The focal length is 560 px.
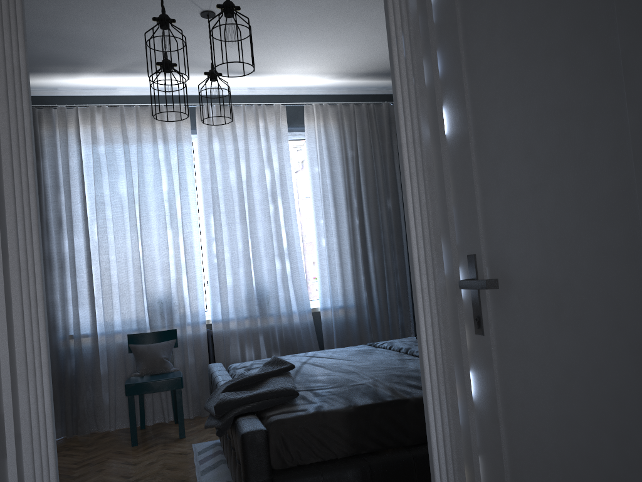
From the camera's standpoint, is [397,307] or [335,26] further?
[397,307]

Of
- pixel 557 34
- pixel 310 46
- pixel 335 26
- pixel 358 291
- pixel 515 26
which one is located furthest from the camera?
pixel 358 291

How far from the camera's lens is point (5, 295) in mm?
1227

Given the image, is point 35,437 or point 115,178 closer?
point 35,437

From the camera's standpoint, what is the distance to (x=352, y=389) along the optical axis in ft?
8.76

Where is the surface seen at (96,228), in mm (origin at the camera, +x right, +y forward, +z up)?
(-1923, 4756, 181)

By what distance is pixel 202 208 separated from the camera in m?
5.02

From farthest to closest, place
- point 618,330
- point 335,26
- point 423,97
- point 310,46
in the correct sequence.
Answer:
1. point 310,46
2. point 335,26
3. point 423,97
4. point 618,330

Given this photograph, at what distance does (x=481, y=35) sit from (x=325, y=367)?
2.18 metres

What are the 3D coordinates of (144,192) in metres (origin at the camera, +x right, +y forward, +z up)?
(-1.54, 4.85, 0.50)

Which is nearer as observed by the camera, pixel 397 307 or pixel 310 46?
pixel 310 46

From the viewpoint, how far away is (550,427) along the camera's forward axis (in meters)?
1.21

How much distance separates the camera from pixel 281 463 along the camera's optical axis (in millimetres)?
2346

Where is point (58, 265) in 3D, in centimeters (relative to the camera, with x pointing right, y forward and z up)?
(-220, 466, -13)

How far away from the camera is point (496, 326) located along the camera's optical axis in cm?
138

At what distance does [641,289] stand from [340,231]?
172 inches

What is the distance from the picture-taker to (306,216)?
570 cm

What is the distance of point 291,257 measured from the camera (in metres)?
5.13

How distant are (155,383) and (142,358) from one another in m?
0.38

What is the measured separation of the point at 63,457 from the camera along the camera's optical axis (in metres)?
4.04

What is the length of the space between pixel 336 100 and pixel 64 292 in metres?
3.13

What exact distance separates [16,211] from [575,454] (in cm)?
135

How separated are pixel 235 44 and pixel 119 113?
2.43 metres
